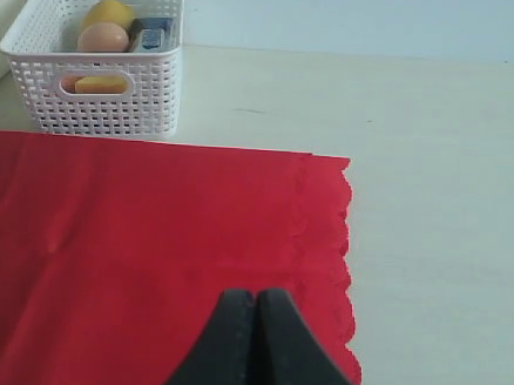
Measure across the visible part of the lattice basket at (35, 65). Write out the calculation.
True size ≈ 14.6 cm
Edges: (0, 48), (181, 54)
Size in the image = √((181 − 0)² + (54 − 48)²) = 181 px
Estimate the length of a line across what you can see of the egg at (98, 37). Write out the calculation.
True size ≈ 4.7 cm
Edges: (80, 37), (127, 37)
Size in the image = 127 − 80 = 47 px
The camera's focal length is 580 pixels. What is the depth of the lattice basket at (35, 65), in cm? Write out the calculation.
Depth = focal length × true size ÷ size in the image = 580 × 14.6 ÷ 181 = 46.8 cm
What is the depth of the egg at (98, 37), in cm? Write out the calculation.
Depth = focal length × true size ÷ size in the image = 580 × 4.7 ÷ 47 = 58.0 cm
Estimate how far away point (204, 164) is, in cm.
47.3
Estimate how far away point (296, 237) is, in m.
0.421
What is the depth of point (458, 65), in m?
0.658
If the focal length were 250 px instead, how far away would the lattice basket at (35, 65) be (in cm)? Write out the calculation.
Depth = focal length × true size ÷ size in the image = 250 × 14.6 ÷ 181 = 20.2 cm
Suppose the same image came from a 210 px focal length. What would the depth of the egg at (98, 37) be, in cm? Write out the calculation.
Depth = focal length × true size ÷ size in the image = 210 × 4.7 ÷ 47 = 21.0 cm
